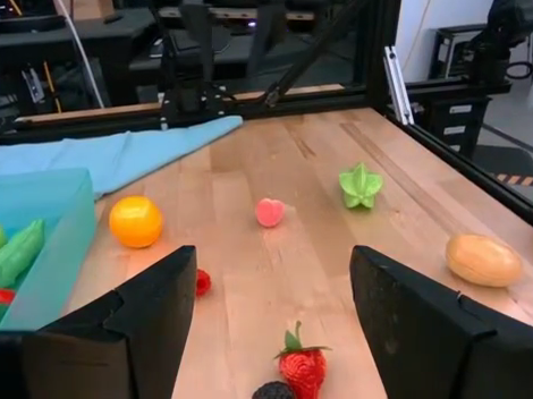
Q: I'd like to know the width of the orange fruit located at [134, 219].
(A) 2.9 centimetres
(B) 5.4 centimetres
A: B
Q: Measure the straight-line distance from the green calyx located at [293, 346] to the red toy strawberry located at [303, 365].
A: 1.5 centimetres
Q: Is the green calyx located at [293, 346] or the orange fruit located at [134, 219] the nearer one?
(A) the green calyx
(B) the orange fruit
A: A
